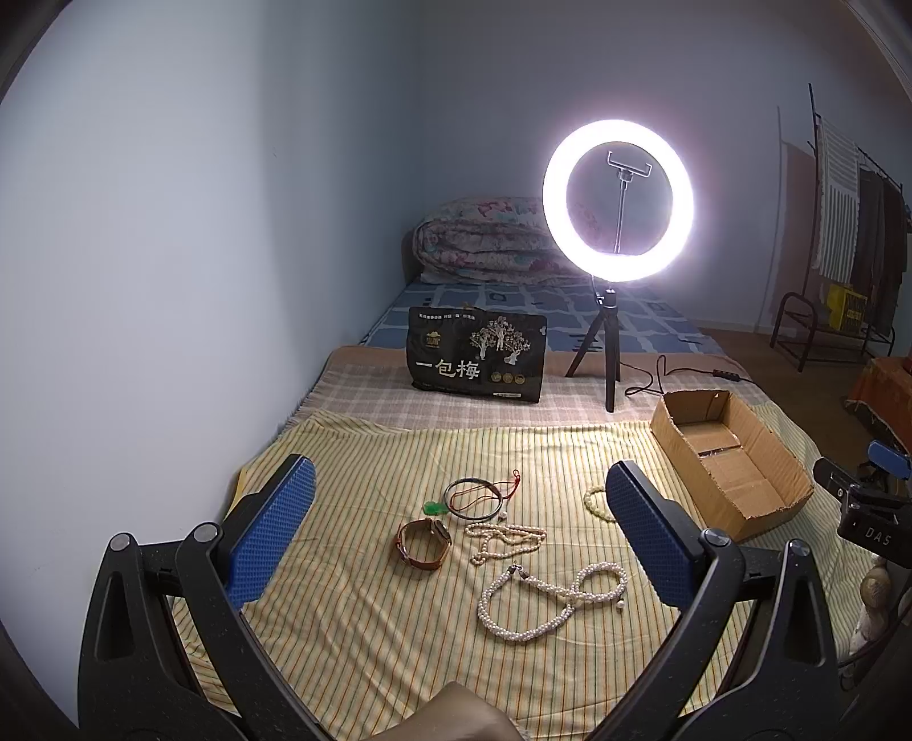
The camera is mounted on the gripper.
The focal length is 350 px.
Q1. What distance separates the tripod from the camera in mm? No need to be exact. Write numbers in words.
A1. Five hundred forty-eight millimetres.

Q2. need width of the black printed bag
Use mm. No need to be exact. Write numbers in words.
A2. One hundred forty-four millimetres.

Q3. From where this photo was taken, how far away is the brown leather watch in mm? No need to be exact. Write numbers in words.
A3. Three hundred fifty-two millimetres.

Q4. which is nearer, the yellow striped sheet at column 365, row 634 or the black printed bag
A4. The yellow striped sheet.

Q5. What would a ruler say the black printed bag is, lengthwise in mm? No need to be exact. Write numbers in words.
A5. Two hundred thirty-four millimetres.

